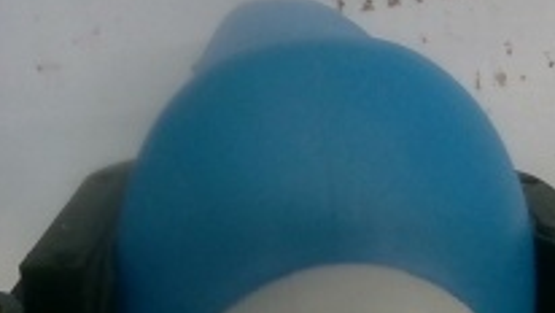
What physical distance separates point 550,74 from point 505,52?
0.023 meters

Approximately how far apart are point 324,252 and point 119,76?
21.0 cm

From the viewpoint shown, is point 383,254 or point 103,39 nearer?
point 383,254

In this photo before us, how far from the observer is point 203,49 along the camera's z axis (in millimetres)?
261

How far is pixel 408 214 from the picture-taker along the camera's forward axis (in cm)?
7.8

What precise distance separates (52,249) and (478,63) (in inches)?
9.01

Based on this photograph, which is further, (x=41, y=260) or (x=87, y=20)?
(x=87, y=20)

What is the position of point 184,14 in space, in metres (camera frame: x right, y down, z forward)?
(-0.041, -0.062, 0.258)

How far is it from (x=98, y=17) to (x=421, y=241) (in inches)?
8.56

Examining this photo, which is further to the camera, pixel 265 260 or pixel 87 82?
pixel 87 82

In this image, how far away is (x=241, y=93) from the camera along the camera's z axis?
0.084 metres

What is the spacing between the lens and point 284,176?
78mm

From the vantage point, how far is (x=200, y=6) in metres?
0.257

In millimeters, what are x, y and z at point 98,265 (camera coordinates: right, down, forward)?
(-25, 15, 80)

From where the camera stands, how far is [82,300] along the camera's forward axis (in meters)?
0.074

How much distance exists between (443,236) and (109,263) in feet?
0.154

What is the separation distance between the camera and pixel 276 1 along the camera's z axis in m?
0.254

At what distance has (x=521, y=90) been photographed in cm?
26.9

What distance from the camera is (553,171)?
0.279m

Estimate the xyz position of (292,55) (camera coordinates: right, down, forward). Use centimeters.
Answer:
(0.2, -1.5, 8.6)

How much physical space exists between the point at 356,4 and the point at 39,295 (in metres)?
0.213
